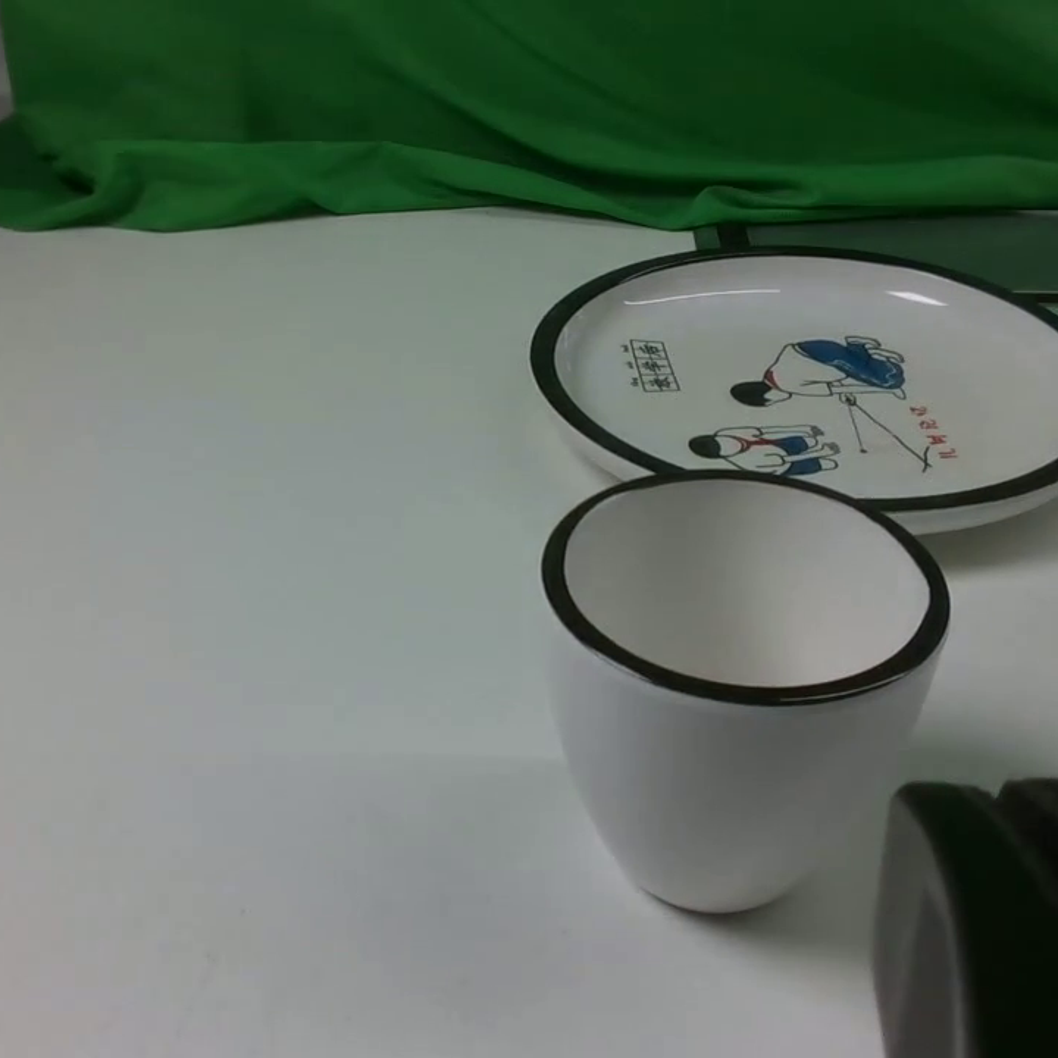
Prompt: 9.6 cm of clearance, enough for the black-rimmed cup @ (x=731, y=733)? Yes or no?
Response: Yes

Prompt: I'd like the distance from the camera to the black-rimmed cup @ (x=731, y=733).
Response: The black-rimmed cup @ (x=731, y=733) sits about 23.0 cm away.

